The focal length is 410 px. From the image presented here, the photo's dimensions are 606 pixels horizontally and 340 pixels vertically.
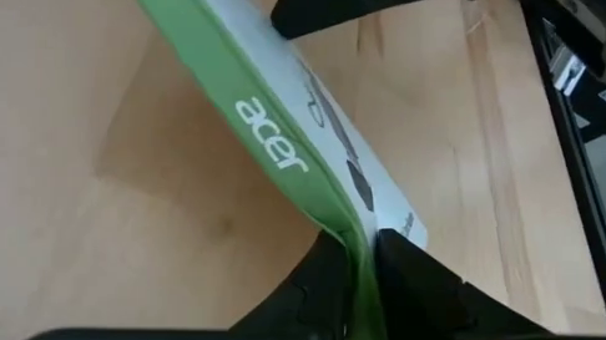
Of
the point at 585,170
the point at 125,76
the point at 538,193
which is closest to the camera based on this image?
the point at 125,76

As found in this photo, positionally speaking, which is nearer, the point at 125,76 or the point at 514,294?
the point at 125,76

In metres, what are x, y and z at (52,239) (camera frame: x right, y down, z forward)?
(-0.068, 0.019, 0.110)

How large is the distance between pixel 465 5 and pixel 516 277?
21.6cm

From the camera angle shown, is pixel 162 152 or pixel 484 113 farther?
pixel 484 113

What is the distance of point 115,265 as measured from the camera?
115 mm

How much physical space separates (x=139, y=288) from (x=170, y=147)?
0.048m

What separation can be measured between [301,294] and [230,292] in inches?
2.63

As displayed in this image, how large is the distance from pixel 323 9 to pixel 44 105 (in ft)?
0.333

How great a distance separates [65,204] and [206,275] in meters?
0.045

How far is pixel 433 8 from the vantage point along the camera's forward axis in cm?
28.4

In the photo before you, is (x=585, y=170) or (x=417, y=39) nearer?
(x=417, y=39)

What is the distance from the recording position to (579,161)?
294 millimetres

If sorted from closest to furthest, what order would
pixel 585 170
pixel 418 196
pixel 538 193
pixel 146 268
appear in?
pixel 146 268 < pixel 418 196 < pixel 538 193 < pixel 585 170

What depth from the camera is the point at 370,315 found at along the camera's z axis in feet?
0.290

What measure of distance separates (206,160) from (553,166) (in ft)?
0.806

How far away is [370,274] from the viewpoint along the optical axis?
9.0 cm

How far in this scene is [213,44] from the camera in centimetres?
9.2

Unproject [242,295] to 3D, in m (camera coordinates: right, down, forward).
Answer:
(-0.019, 0.041, 0.129)

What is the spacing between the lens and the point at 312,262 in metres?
0.082

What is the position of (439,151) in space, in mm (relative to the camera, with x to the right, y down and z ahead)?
(73, -10, 215)

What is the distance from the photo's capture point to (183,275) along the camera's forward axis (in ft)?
0.404

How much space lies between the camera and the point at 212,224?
0.443 ft
